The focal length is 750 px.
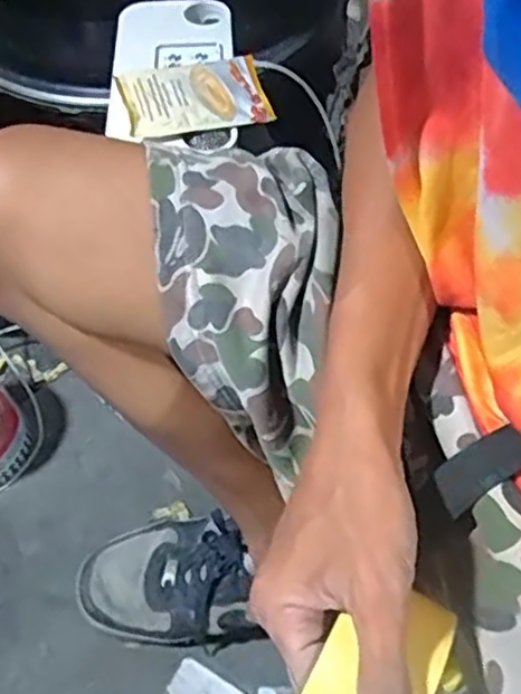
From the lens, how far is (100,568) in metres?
0.688

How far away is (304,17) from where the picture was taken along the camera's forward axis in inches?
31.40

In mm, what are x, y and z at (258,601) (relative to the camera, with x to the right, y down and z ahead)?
(-1, 113, 351)

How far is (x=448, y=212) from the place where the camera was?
0.383m

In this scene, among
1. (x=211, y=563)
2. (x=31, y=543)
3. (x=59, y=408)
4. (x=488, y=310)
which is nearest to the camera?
(x=488, y=310)

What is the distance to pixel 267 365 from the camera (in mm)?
447

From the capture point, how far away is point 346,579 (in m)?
0.334

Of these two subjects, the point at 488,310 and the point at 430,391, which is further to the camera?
the point at 430,391

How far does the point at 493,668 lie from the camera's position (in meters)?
0.361

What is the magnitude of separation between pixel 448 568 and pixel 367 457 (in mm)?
95

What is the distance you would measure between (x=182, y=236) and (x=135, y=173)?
49mm

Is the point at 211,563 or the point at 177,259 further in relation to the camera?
the point at 211,563

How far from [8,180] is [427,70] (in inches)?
9.37

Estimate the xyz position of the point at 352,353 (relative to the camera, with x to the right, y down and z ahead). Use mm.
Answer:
(44, 3, 361)

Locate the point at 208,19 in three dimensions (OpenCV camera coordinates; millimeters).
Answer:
(-46, -288, 629)

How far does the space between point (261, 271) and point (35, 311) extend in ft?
0.463

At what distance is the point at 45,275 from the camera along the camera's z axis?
437mm

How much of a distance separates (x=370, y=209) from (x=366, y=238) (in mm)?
19

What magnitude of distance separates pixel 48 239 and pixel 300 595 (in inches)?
9.22

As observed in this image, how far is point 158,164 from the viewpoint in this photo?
0.437m

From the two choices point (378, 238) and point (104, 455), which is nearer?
point (378, 238)

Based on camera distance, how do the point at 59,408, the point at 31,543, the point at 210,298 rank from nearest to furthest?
the point at 210,298 < the point at 31,543 < the point at 59,408

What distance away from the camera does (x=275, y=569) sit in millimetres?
347
